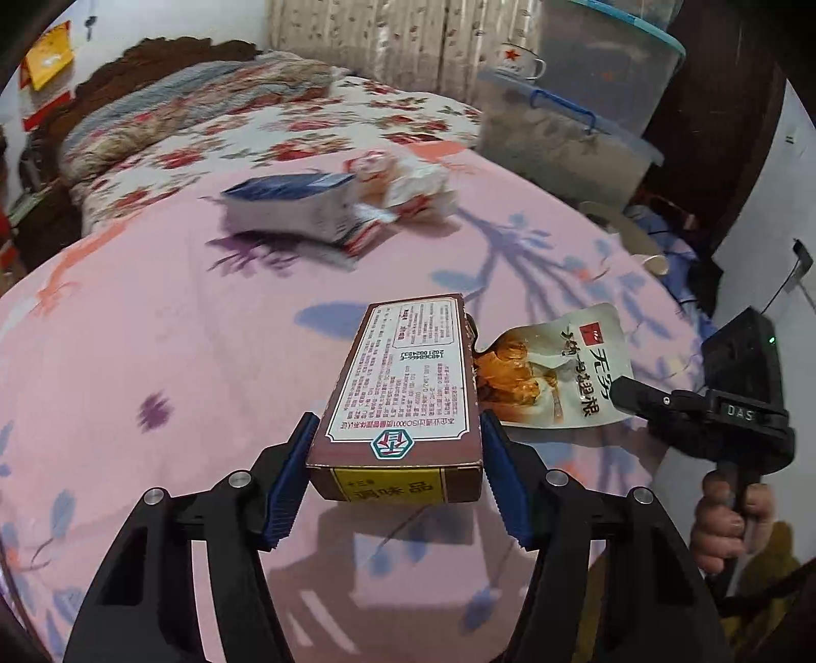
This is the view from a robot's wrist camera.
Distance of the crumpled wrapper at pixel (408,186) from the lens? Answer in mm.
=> 266 millimetres.
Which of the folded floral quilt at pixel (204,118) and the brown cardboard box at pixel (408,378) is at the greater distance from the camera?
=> The folded floral quilt.
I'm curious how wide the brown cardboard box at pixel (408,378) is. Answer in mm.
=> 51 millimetres.
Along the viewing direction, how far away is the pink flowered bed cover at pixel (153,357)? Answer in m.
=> 0.172 metres.
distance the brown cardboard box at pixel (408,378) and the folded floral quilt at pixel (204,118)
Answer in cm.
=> 149.1 centimetres.
